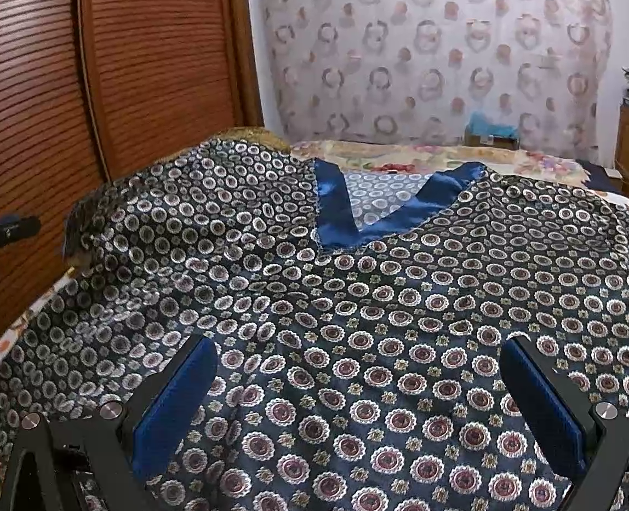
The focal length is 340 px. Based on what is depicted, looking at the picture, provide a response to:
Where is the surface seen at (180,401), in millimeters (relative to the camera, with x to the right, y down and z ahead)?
(-39, 41, 88)

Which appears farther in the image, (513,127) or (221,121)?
(513,127)

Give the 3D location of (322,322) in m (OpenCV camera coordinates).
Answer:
(0.005, 0.044, 0.225)

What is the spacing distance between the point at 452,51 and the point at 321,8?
2.674 ft

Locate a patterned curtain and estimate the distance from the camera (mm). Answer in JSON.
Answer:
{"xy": [432, 33], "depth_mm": 1551}

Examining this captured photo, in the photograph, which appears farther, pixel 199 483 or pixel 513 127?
pixel 513 127

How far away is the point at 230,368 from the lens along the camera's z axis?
0.655ft

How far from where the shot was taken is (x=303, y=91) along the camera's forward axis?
2.001 m

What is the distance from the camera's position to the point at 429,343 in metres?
0.195

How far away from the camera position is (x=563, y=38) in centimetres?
124.4

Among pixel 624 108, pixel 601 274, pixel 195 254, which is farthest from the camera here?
pixel 624 108

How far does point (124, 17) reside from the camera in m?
0.749

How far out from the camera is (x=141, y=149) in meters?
0.953

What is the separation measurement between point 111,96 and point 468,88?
1717 millimetres

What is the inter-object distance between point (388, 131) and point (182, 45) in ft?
4.277

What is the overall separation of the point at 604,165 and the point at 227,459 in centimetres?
223.8

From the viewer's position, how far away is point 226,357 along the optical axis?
20.9 cm

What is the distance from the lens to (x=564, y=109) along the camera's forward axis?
1.436 meters
